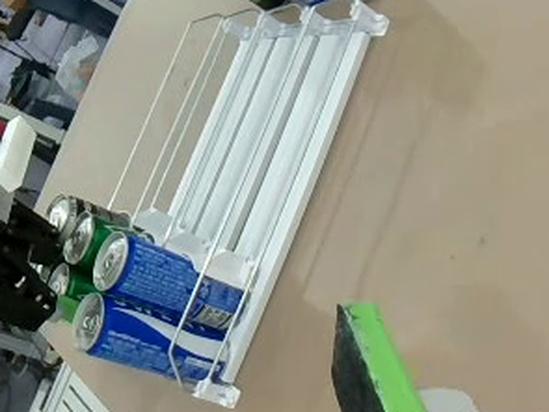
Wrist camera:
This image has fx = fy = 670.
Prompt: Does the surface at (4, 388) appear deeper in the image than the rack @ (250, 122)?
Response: yes

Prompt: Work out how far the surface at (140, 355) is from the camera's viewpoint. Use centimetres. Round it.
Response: 54

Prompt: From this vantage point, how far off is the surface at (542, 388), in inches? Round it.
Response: 15

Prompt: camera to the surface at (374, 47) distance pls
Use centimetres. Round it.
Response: 61

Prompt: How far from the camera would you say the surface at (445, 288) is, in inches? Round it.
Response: 18

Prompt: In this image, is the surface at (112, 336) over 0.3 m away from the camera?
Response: yes

